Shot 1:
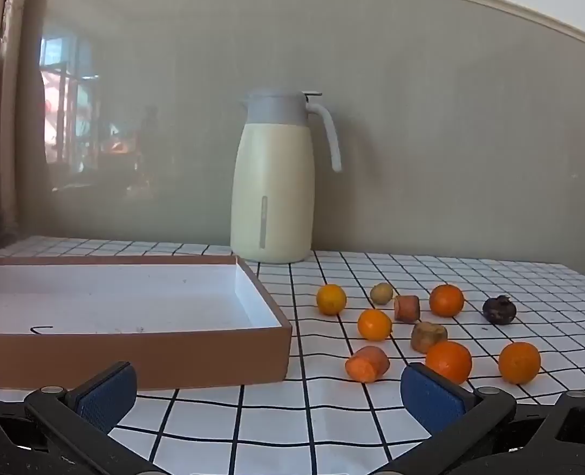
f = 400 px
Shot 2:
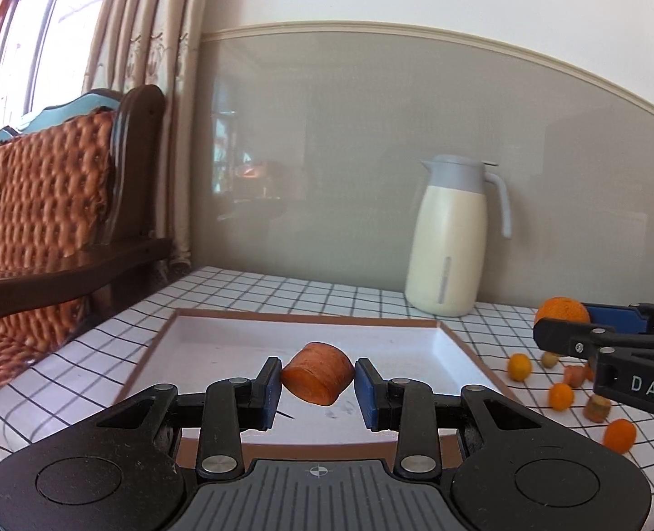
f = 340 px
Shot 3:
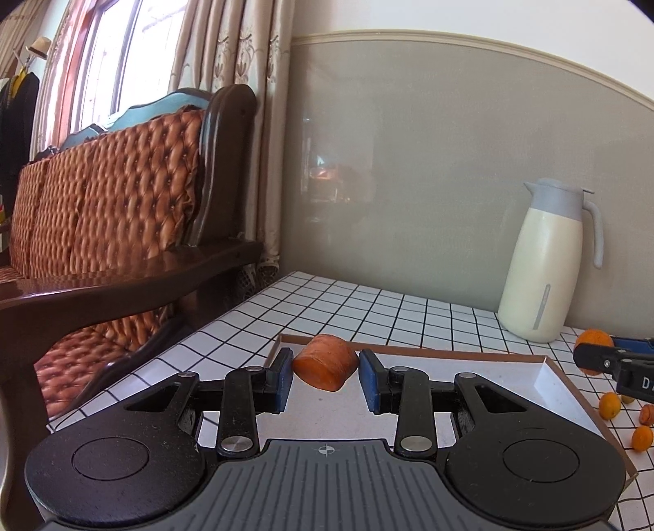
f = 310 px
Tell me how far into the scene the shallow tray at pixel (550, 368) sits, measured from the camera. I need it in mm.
291 millimeters

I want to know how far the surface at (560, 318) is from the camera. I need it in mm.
412 millimeters

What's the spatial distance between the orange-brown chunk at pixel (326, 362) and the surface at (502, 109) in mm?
618 millimeters

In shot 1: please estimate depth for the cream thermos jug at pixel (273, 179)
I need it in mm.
611 millimeters

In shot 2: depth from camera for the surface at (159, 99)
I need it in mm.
617 millimeters

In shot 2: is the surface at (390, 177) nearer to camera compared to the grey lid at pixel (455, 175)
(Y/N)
N

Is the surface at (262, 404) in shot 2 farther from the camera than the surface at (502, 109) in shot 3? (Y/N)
N

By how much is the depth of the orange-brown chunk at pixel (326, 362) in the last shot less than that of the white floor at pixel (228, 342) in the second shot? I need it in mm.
258 millimeters

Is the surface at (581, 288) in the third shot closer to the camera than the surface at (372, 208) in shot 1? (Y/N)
Y

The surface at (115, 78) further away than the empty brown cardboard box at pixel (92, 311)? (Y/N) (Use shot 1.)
Y

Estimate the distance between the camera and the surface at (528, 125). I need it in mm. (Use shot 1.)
749 millimeters

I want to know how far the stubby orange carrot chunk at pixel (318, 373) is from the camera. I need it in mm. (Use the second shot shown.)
130 millimeters

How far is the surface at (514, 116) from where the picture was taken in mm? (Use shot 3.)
462 millimeters

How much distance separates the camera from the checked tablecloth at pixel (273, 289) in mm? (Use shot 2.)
626 millimeters

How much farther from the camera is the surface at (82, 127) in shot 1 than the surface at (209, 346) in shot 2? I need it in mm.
335 millimeters

